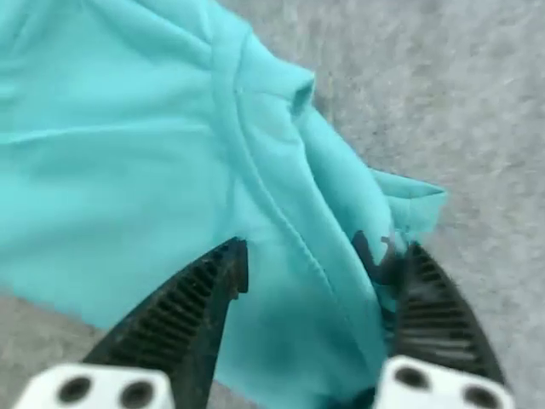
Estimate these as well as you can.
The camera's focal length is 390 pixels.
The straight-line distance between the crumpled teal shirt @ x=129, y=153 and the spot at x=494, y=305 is 14.7cm.
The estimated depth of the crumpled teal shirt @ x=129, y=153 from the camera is 11.8cm.
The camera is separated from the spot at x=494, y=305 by 15.3cm.
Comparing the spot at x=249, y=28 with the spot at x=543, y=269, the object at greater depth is the spot at x=543, y=269.
